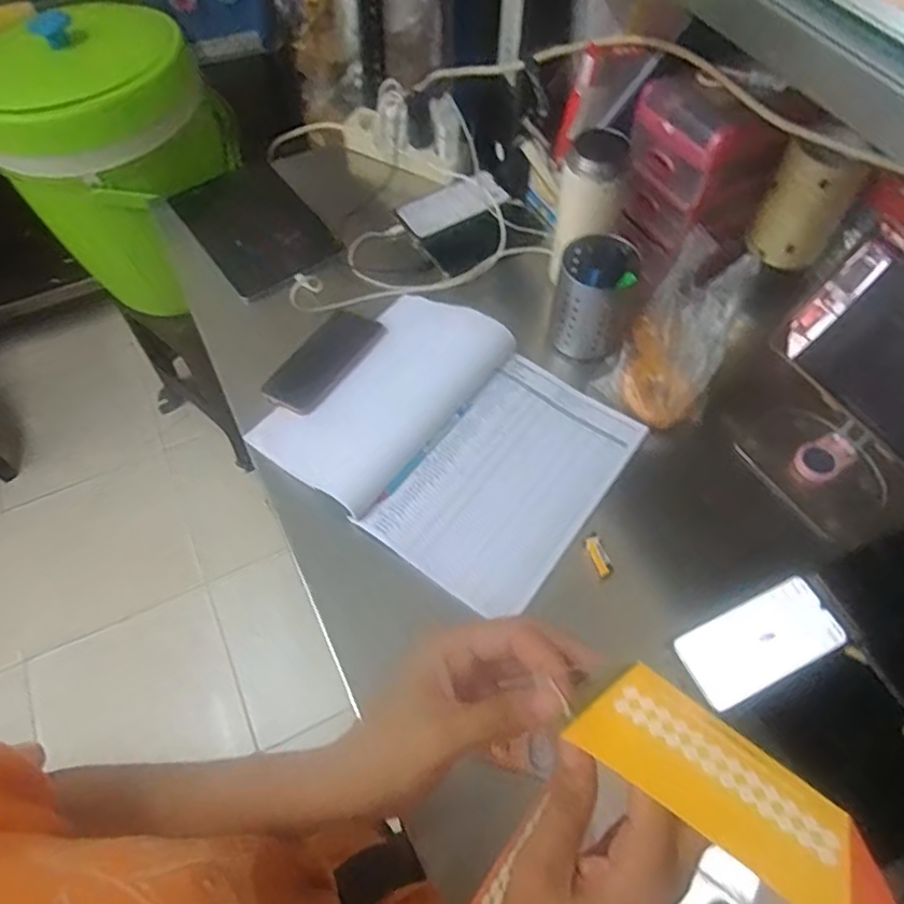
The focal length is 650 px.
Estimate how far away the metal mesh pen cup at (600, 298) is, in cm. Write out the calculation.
Edges: (605, 234), (585, 362)
True size ~ 15.9 cm
Size in pixels = sqrt((605 - 585)**2 + (362 - 234)**2) = 130 px
Distance = focal length * true size / size in pixels = 650 * 15.9 / 130 = 79.5 cm
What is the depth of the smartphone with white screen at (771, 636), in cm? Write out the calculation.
Edges: (693, 680), (825, 606)
True size ~ 14.8 cm
Size in pixels = sqrt((825 - 693)**2 + (680 - 606)**2) = 151 px
Distance = focal length * true size / size in pixels = 650 * 14.8 / 151 = 63.7 cm
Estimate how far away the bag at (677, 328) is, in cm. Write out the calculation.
Edges: (742, 243), (632, 416)
True size ~ 23.7 cm
Size in pixels = sqrt((742 - 632)**2 + (416 - 243)**2) = 205 px
Distance = focal length * true size / size in pixels = 650 * 23.7 / 205 = 75.1 cm
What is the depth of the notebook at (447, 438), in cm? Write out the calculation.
Edges: (273, 409), (533, 600)
True size ~ 37.7 cm
Size in pixels = sqrt((533 - 273)**2 + (600 - 409)**2) = 323 px
Distance = focal length * true size / size in pixels = 650 * 37.7 / 323 = 75.9 cm
